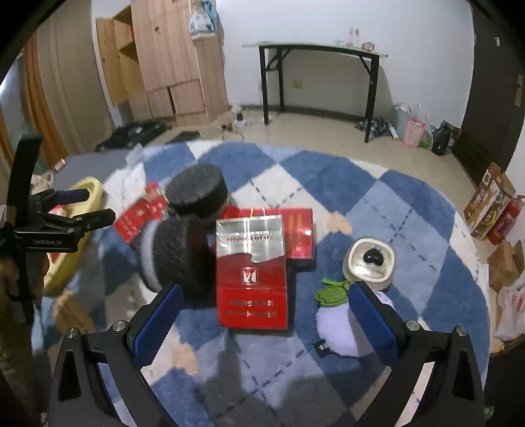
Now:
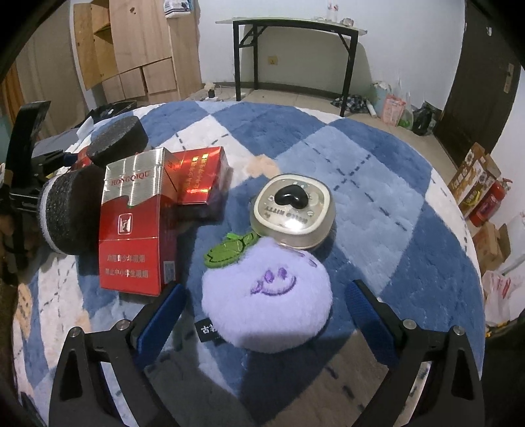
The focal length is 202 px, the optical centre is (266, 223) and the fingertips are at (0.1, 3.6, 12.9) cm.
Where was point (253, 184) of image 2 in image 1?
[333, 239]
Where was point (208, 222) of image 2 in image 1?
[304, 270]
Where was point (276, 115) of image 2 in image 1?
[337, 169]
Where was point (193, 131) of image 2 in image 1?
[268, 181]
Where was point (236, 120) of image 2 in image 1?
[304, 173]
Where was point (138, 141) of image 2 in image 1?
[221, 191]
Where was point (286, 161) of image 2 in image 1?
[354, 218]
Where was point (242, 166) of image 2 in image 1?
[321, 222]
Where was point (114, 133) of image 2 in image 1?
[196, 181]
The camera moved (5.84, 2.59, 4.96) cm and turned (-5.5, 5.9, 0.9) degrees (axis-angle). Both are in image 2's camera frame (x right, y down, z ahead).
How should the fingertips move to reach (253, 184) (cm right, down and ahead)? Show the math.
In image 1: (333, 239)
Lens distortion: small
With the camera's turn undone = (333, 239) rotated by (5.5, -5.9, -0.9) degrees = (311, 219)
Parallax in x = 311 - 253 = 58 px
Pixels from centre = 311 - 266 = 45 px
Depth = (focal length · move right - pixels from centre · move ahead) / parallax = (202 · 5.84 - 45 · 4.96) / 58 = (1179.68 - 223.2) / 58 = 956.48 / 58 = 16.5 cm
Right of the camera = (x - centre x) · depth / focal length = (253 - 266) · 16.5 / 202 = -1.1 cm
Down from the camera = (y - centre y) · depth / focal length = (184 - 223) · 16.5 / 202 = -3.2 cm
Offset = (right, down, depth) - fingertips = (-1.1, -3.2, 16.5) - (0.1, 3.6, 12.9) = (-1.2, -6.8, 3.6) cm
Between the fingers? no
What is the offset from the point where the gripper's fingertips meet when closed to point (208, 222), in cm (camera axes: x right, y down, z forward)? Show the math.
In image 1: (304, 270)
Lens distortion: small
With the camera's turn undone = (304, 270) rotated by (5.5, -5.9, -0.9) degrees = (283, 249)
Parallax in x = 283 - 208 = 75 px
Pixels from centre = 283 - 266 = 17 px
Depth = (focal length · move right - pixels from centre · move ahead) / parallax = (202 · 5.84 - 17 · 4.96) / 75 = (1179.68 - 84.32) / 75 = 1095.36 / 75 = 14.6 cm
Right of the camera = (x - centre x) · depth / focal length = (208 - 266) · 14.6 / 202 = -4.2 cm
Down from the camera = (y - centre y) · depth / focal length = (222 - 223) · 14.6 / 202 = -0.1 cm
Offset = (right, down, depth) - fingertips = (-4.2, -0.1, 14.6) - (0.1, 3.6, 12.9) = (-4.3, -3.7, 1.7) cm
Between the fingers? no
